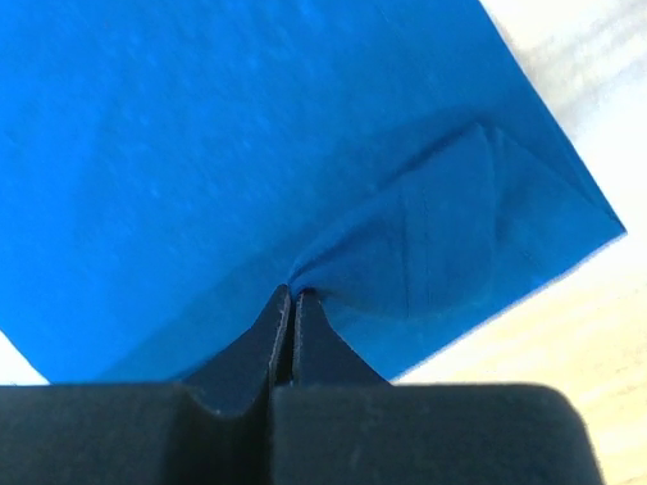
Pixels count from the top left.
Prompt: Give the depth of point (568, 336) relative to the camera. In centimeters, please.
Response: 18.7 centimetres

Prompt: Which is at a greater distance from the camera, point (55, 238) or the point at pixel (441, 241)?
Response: point (55, 238)

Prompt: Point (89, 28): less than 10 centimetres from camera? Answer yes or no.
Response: no

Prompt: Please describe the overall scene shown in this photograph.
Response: A dark gripper at the bottom of the view is pinching a fold of blue fabric. The fabric lies mostly flat on a pale surface, with a raised crease leading away from the gripper's tips. Parts of the light surface are visible around the fabric's edges.

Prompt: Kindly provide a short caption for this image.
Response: Gripper pinching a blue cloth

